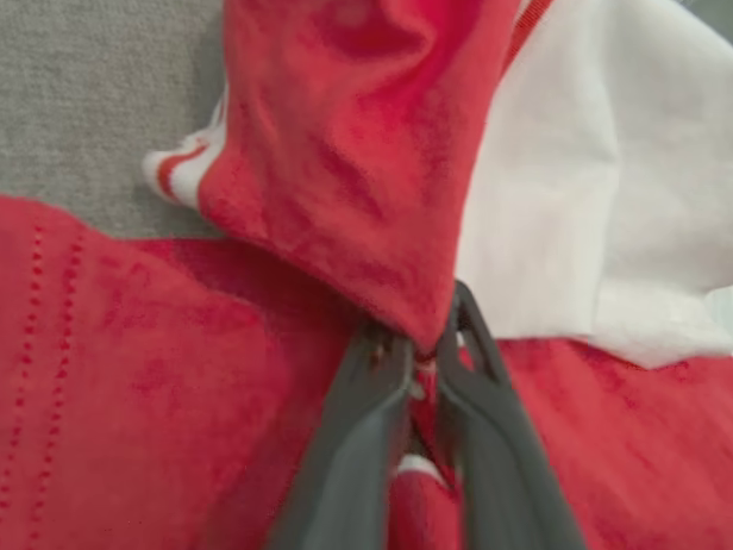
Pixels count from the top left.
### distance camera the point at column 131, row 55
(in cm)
The depth is 13.2 cm.

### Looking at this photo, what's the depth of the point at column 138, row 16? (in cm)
13.8 cm.

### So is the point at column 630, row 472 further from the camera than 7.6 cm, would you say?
yes

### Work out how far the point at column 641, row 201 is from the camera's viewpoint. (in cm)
About 12.7 cm from the camera.

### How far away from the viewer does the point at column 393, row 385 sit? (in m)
About 0.080 m from the camera.

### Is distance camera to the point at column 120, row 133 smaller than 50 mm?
no

